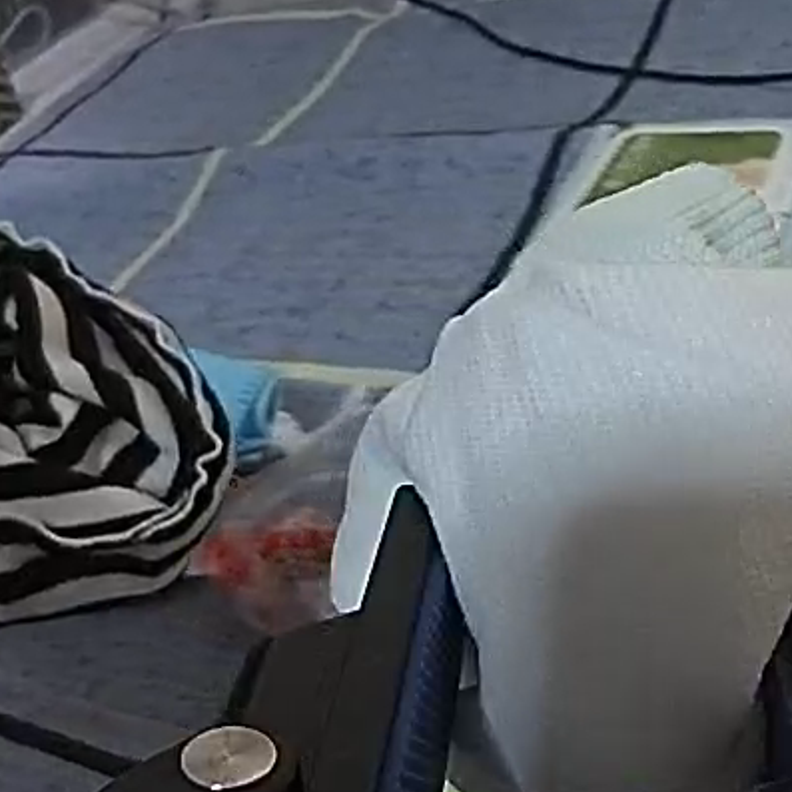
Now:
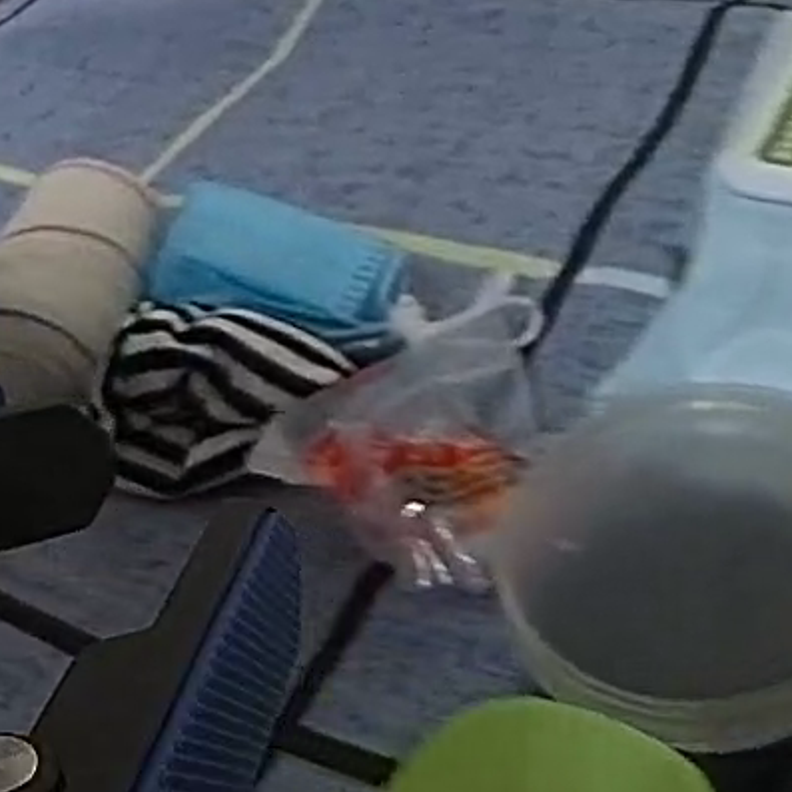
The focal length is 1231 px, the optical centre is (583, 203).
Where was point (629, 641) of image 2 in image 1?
hidden
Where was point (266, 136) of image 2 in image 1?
[172, 293]
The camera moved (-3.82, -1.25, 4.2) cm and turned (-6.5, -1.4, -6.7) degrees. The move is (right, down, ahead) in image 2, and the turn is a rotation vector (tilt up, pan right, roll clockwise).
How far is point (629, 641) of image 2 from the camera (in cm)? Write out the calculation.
In image 1: hidden, so can't triangulate
Depth ≈ 18.2 cm
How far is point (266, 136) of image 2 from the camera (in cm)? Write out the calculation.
In image 1: (172, 293)
Lens distortion: too large to triangulate
Depth ≈ 43.1 cm
